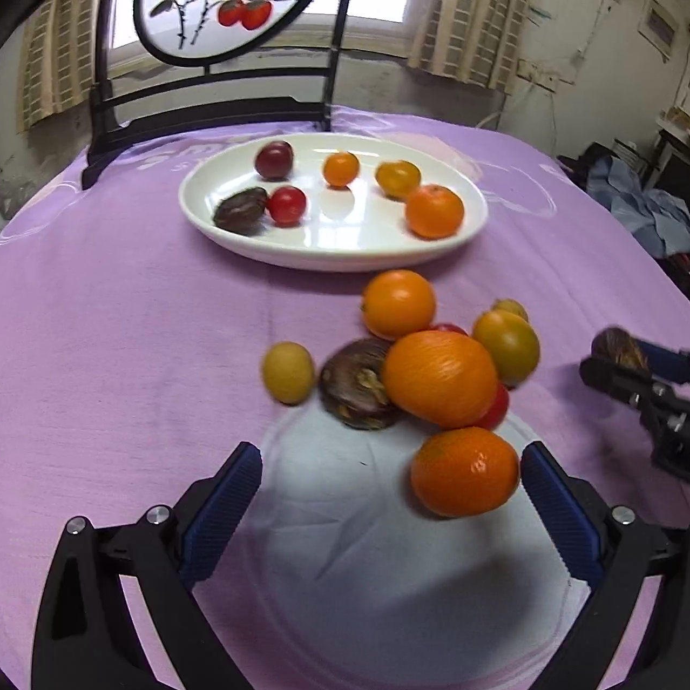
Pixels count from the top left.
Can you tell whether the large orange mandarin at x=441, y=376 is broader than 2.2 cm? Reply YES or NO.

YES

Would the small yellow fruit at x=288, y=366 make it through a 4 cm-wide passage? Reply YES or NO.

YES

Nearer to camera: the white plate at x=348, y=230, or the dark brown fruit at x=351, y=388?

The dark brown fruit

